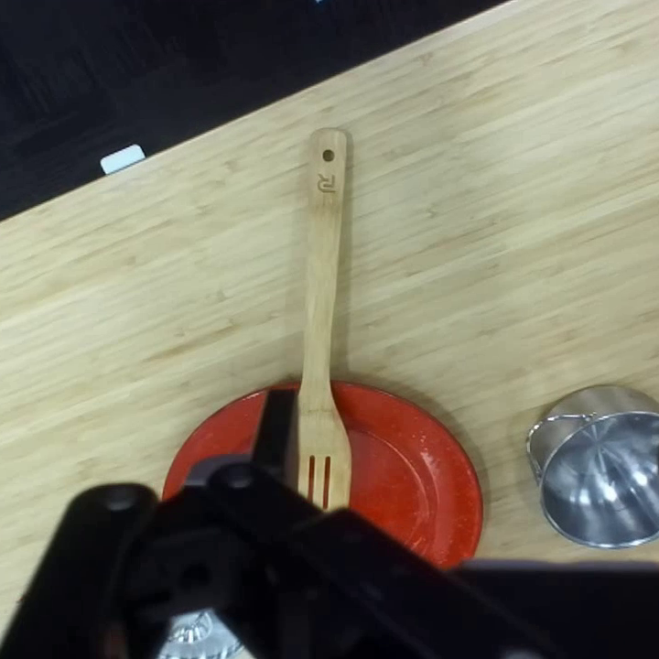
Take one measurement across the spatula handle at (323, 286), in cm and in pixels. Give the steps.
Physical size ≈ 19.0 cm
Edges: (320, 401), (329, 129)
Size in the image = √((329 − 320)² + (401 − 129)²) = 272 px
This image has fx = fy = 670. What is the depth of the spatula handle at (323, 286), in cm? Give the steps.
Distance from the camera = focal length × physical size / size in the image = 670 × 19.0 / 272 = 46.8 cm
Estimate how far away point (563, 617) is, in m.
0.086
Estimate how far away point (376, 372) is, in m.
0.521
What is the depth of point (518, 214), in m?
0.472
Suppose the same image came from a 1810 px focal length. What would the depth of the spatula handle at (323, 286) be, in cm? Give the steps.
Distance from the camera = focal length × physical size / size in the image = 1810 × 19.0 / 272 = 126.4 cm
